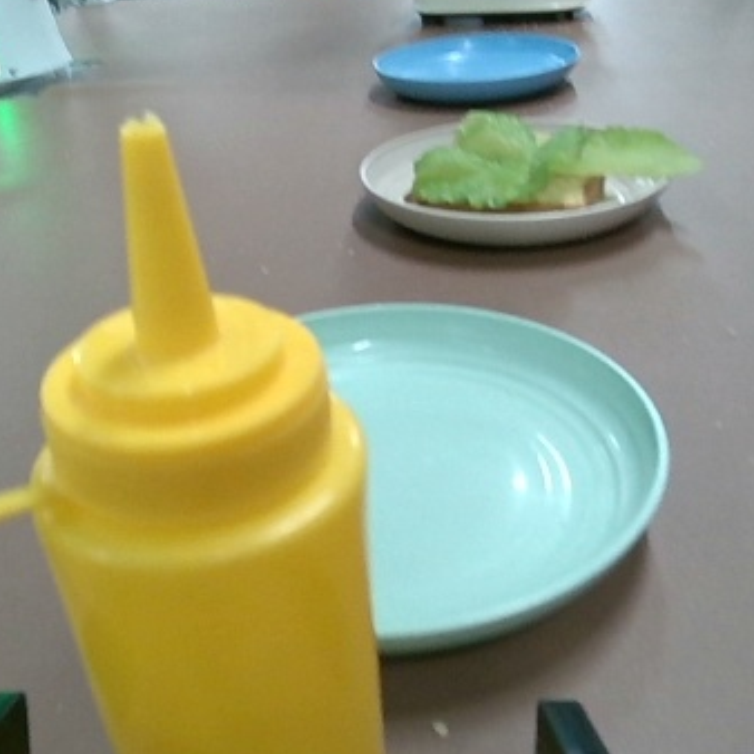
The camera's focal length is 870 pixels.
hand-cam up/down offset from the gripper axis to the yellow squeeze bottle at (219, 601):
Up 1.6 inches.
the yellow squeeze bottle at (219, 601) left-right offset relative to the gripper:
Left 0.2 inches.
